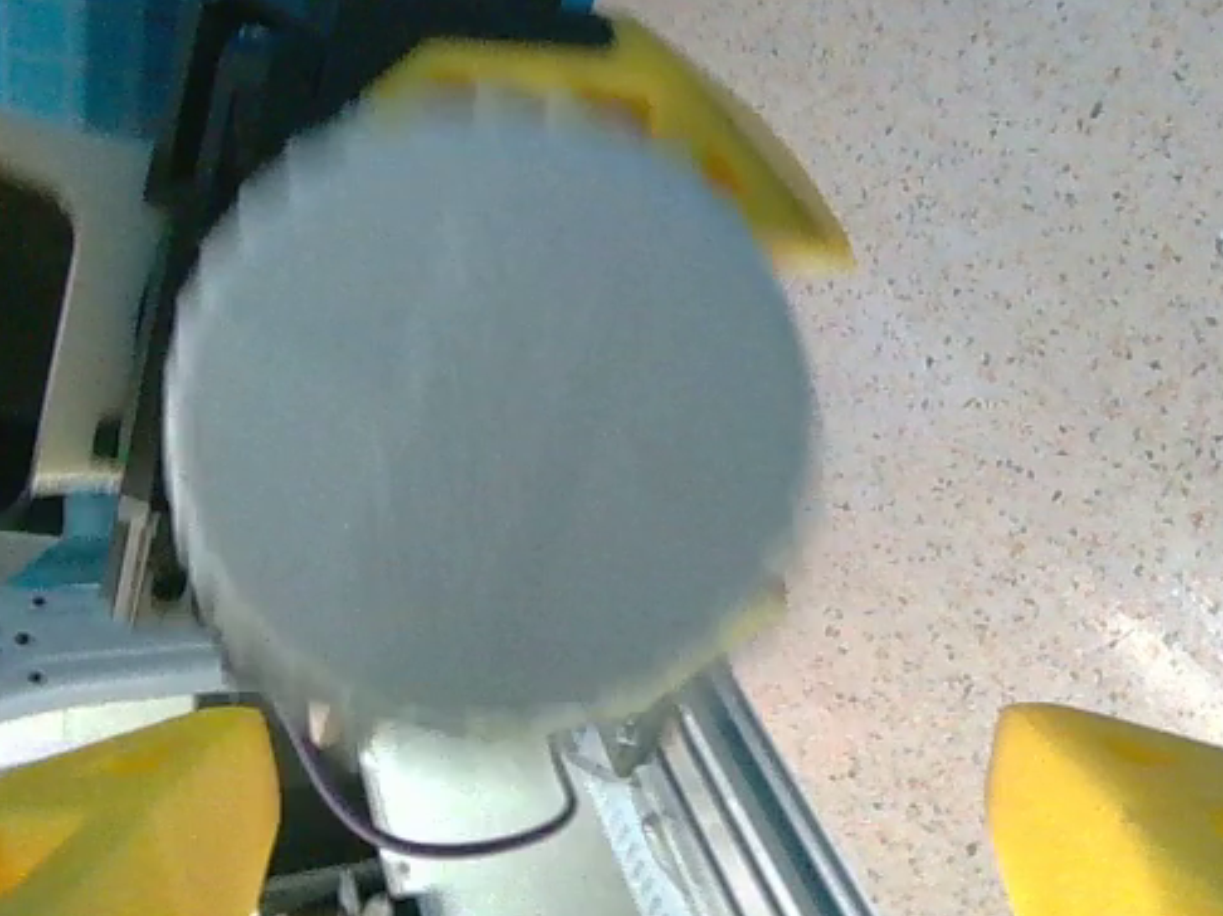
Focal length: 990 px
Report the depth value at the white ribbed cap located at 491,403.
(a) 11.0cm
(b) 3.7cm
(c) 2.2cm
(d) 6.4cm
d
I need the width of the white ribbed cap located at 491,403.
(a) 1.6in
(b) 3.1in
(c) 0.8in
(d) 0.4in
a
